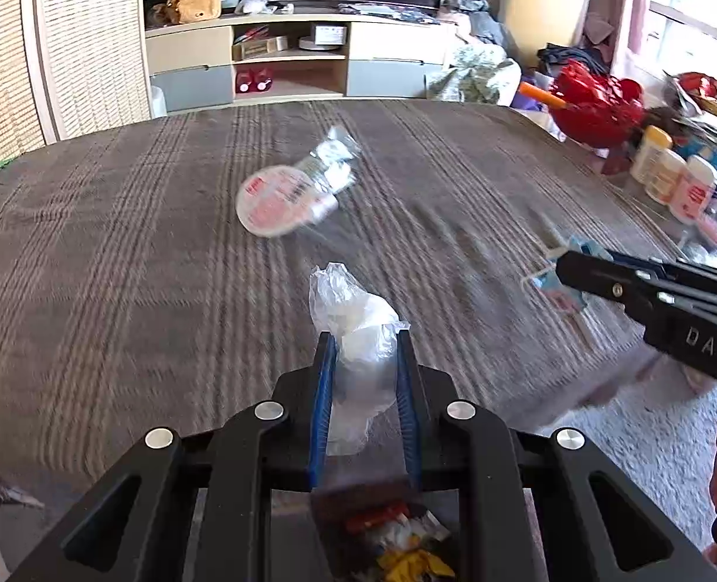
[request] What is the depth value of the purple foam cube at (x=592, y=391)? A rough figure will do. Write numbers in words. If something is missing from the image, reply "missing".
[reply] missing
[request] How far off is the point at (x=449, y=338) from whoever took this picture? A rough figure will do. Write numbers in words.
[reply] Twenty-four centimetres
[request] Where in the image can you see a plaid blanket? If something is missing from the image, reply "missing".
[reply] (x=131, y=256)
